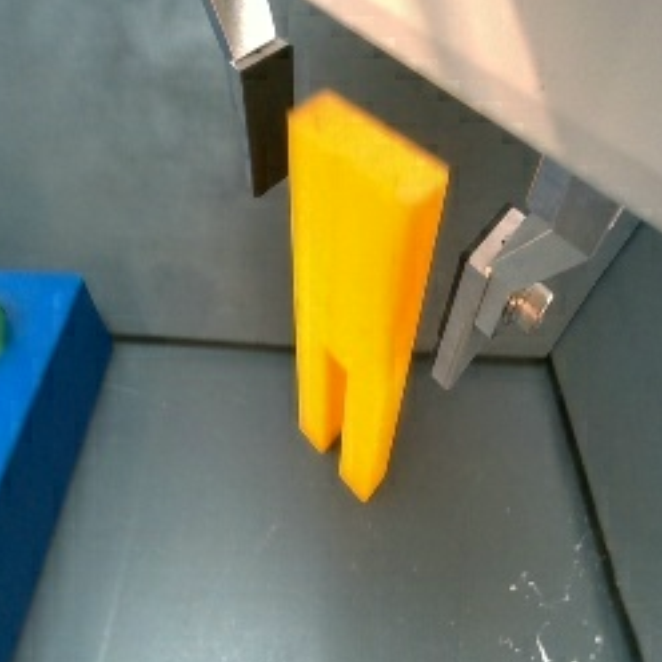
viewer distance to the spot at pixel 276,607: 0.203 meters
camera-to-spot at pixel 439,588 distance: 0.210 meters
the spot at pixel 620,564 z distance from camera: 0.206 meters
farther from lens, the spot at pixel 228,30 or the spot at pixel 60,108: the spot at pixel 60,108
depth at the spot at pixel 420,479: 0.240 meters
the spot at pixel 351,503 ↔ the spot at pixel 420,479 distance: 0.042 meters
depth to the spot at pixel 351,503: 0.231 meters
